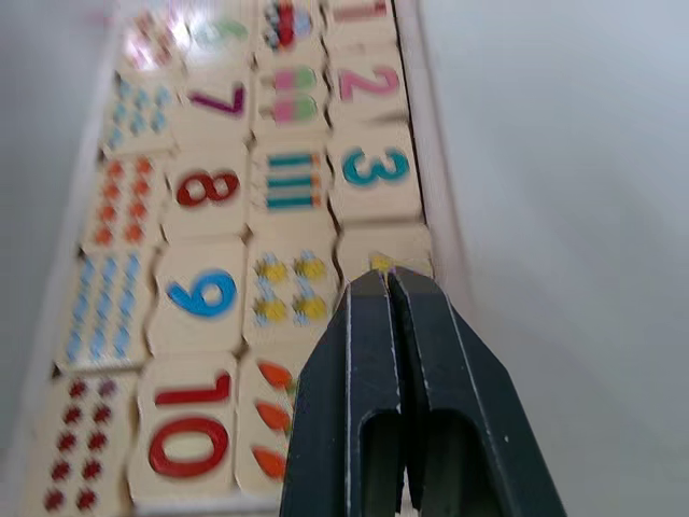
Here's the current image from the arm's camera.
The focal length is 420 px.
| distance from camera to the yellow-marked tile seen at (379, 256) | 5 inches |
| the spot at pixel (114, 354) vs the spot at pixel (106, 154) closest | The spot at pixel (114, 354) |
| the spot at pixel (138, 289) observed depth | 5 inches |
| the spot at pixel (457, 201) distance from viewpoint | 5 inches |
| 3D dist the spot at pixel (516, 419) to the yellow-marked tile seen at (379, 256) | 3 inches |
